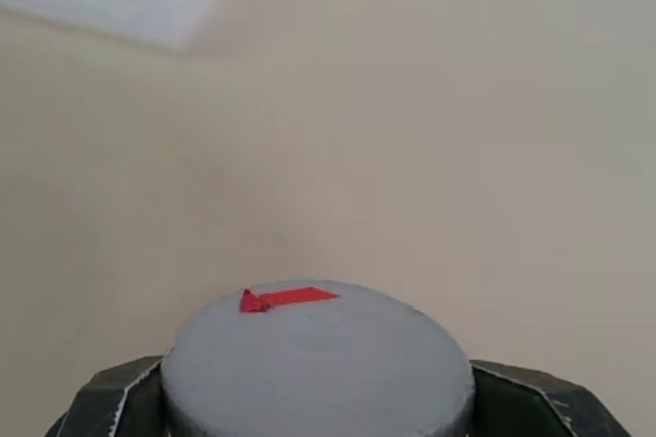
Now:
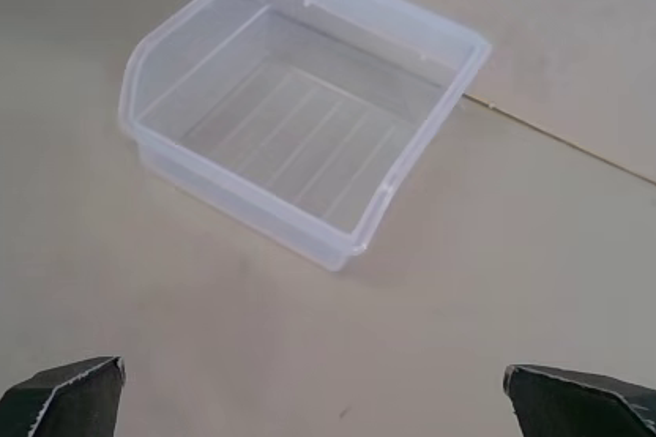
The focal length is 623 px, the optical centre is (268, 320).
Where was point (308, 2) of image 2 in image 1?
out of view
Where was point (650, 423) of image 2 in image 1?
on the gripper
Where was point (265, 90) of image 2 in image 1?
out of view
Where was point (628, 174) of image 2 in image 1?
out of view
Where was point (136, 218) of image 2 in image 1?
out of view
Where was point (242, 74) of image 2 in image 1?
out of view
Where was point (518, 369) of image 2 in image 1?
on the gripper
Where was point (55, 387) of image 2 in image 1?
on the gripper
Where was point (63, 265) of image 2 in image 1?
out of view
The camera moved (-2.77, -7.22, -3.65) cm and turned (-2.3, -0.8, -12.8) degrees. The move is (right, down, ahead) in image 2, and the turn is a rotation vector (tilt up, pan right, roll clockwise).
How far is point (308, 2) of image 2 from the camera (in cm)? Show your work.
In image 1: out of view, so can't triangulate
Depth by eye ≈ 27.3 cm
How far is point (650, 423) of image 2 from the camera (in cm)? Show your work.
In image 1: it moves with the camera, so can't triangulate
Depth by eye ≈ 7.0 cm
